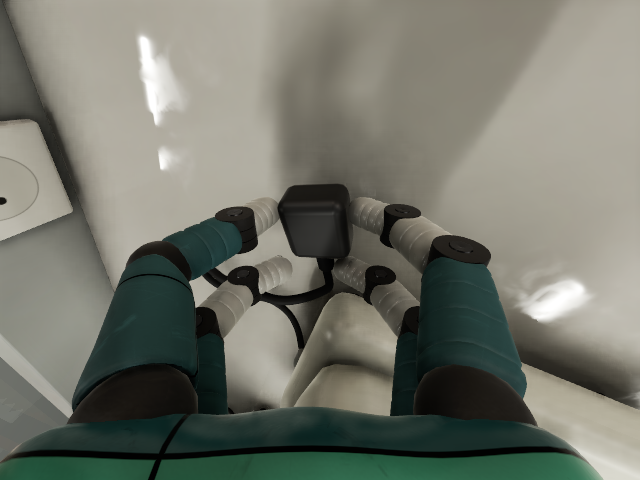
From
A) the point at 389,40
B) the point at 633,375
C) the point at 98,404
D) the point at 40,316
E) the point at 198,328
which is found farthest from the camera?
the point at 40,316

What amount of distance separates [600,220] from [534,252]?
0.03 meters

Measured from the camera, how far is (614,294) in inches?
6.01

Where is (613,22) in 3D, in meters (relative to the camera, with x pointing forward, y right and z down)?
(0.095, 0.118, -0.087)

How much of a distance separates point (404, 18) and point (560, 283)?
0.19 m

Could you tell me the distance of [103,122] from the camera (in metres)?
0.18

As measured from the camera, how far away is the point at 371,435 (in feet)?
0.10

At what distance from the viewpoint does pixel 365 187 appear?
0.16 meters

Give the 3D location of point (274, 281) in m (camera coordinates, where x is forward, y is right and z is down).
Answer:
(0.131, -0.025, 0.023)

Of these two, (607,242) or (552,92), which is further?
(607,242)

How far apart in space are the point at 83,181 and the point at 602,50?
14.38 inches

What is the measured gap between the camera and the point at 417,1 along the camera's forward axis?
10.5cm

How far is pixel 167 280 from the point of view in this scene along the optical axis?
6.3 centimetres

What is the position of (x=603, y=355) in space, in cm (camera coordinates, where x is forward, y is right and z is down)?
(17.9, 21.5, 8.8)

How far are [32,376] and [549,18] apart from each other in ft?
1.76

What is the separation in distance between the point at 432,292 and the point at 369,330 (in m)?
0.11

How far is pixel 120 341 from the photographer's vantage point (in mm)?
45

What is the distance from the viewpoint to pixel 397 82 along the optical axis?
12.3 centimetres

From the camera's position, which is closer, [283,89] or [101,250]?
[283,89]

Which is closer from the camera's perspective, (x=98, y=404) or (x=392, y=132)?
(x=98, y=404)

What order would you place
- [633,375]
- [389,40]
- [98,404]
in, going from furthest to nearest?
1. [633,375]
2. [389,40]
3. [98,404]

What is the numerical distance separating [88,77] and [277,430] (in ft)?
0.82

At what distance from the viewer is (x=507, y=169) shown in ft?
0.43
